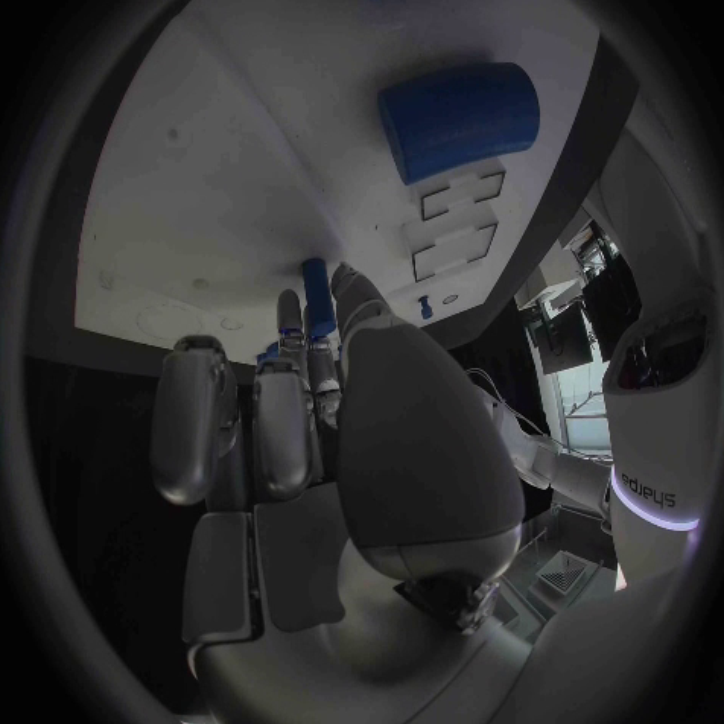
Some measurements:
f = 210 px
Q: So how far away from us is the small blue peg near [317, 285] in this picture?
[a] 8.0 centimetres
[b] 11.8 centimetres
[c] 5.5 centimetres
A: b
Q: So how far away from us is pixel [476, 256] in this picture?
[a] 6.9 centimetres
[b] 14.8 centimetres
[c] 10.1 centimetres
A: b
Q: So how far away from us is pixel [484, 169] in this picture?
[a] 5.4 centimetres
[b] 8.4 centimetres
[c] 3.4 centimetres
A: b
